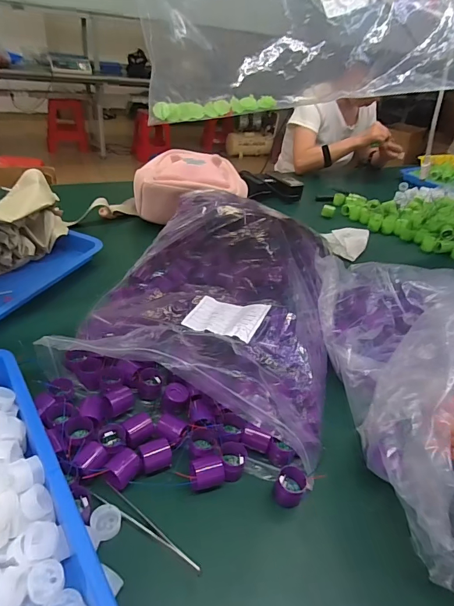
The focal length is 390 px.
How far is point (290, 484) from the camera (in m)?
0.392
